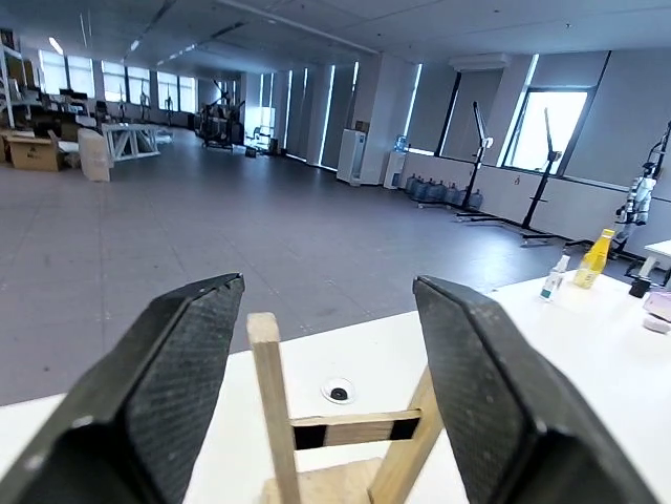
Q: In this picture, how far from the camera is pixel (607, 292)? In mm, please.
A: 1130
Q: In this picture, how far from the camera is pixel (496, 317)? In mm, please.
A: 66
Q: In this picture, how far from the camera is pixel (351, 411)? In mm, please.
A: 470
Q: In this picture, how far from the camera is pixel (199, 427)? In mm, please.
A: 71
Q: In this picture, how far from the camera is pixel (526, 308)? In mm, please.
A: 884
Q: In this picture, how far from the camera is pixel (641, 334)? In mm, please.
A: 865
